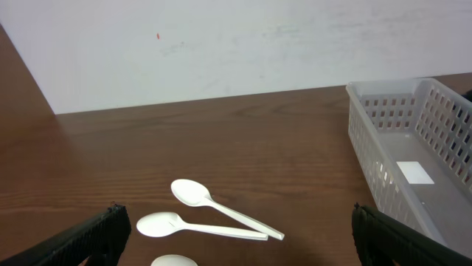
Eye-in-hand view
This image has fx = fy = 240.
Laterally, the thin white handle seen at (238, 216) lies away from the gripper tips by 0.1 cm right.
Laterally, the white basket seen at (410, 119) lies away from the gripper tips by 27.7 cm right.
In the gripper's forward direction, the gap from the tips to the thin white handle seen at (238, 216) measures 14.9 cm.
Only counting the approach direction, the white basket is forward of the fingertip plane by 28.3 cm.
